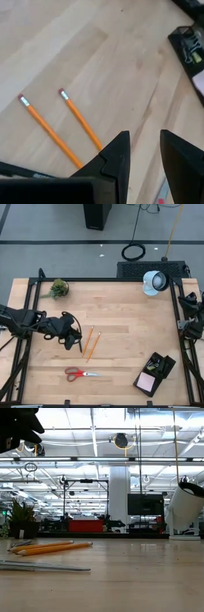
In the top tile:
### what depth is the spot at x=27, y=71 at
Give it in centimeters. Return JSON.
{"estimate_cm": 29.9}

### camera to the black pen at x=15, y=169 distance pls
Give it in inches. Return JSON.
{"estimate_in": 9.6}

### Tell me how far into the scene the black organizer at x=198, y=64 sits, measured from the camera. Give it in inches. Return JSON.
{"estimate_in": 17.0}

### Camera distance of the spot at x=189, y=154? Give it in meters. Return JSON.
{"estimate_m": 0.069}

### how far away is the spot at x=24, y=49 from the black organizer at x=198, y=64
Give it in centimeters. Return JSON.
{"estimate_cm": 38.0}

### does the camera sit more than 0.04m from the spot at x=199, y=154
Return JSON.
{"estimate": true}

